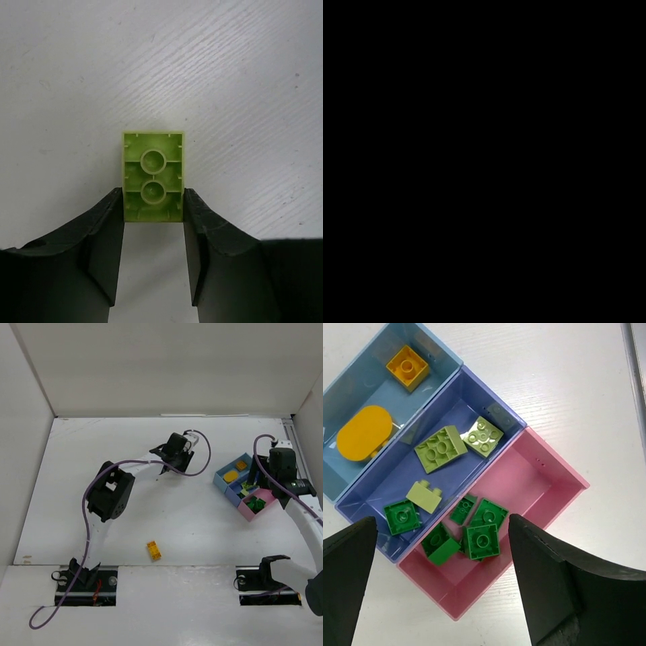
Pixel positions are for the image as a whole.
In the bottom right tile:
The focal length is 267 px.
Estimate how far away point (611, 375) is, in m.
0.29
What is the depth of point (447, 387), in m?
0.23
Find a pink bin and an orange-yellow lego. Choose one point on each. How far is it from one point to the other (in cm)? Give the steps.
Pink bin: at (531, 478), depth ≈ 29.5 cm
Orange-yellow lego: at (407, 366), depth ≈ 28.0 cm
Offset in the image plane ≈ 18.0 cm
Depth offset = 29.5 − 28.0 = 1.5 cm
Straight-line distance = √(offset in the image plane² + depth offset²) = √(18.0² + 1.5²) = 18.1 cm
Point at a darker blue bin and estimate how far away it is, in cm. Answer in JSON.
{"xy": [467, 400], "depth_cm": 28.4}
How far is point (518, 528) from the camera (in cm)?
12.6
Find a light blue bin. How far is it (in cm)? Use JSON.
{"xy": [369, 390], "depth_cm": 28.3}
